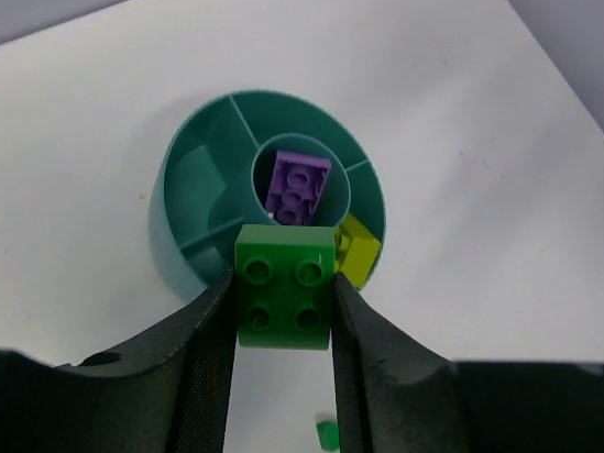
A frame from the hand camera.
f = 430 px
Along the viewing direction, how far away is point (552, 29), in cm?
about 64.4 cm
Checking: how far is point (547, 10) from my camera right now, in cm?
about 63.4 cm
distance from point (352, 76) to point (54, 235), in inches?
about 12.4 in
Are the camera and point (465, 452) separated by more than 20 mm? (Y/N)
Y
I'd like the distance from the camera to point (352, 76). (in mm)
about 445 mm
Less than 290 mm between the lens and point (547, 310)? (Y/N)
N
